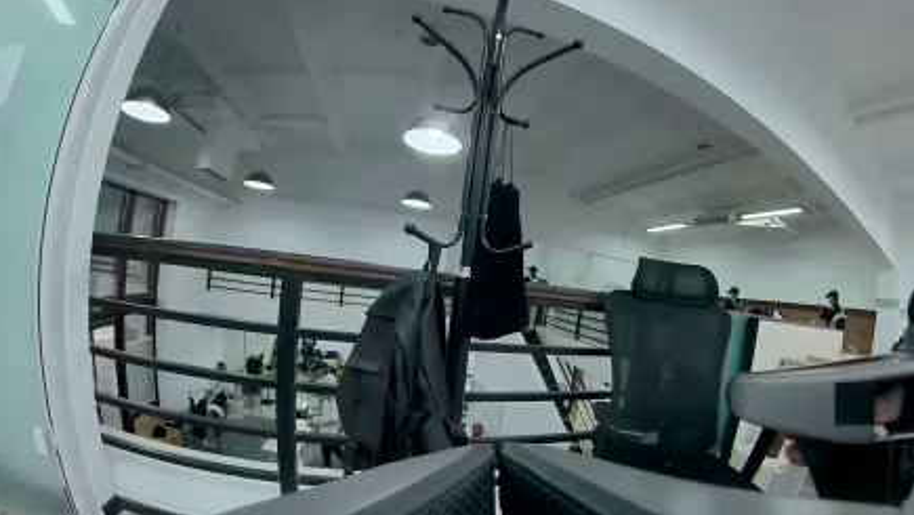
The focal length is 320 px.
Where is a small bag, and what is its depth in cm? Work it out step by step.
Location: (496, 259)
Endpoints: (493, 340), (501, 180)
Size in pixels = sqrt((501 - 493)^2 + (340 - 180)^2) = 160 px
Physical size: about 34.0 cm
Distance from the camera = focal length * physical size / size in pixels = 320 * 34.0 / 160 = 68.0 cm
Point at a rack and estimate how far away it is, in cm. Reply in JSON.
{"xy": [484, 156], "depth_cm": 63.3}
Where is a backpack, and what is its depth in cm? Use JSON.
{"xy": [400, 368], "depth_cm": 48.0}
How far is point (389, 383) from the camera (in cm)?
48.2
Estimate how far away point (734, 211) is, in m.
5.023
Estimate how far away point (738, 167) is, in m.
3.899
